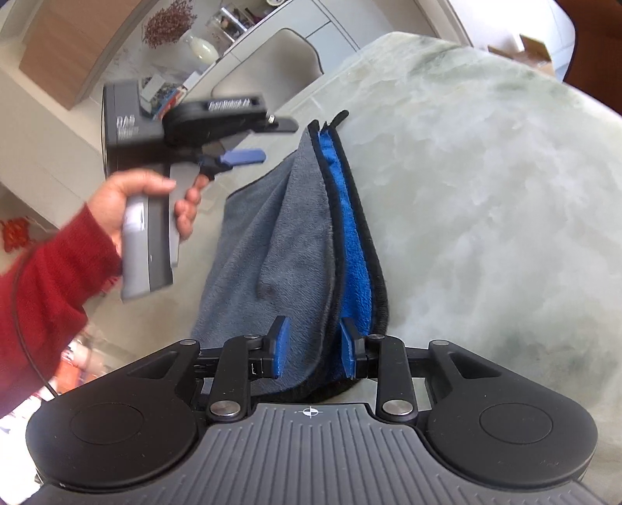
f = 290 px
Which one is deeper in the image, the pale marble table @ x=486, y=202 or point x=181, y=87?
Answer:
point x=181, y=87
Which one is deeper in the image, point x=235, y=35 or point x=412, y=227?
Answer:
point x=235, y=35
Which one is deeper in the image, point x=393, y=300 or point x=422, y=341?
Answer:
point x=393, y=300
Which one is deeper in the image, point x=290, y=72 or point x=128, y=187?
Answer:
point x=290, y=72
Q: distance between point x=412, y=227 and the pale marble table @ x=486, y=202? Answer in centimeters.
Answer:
5.3 cm
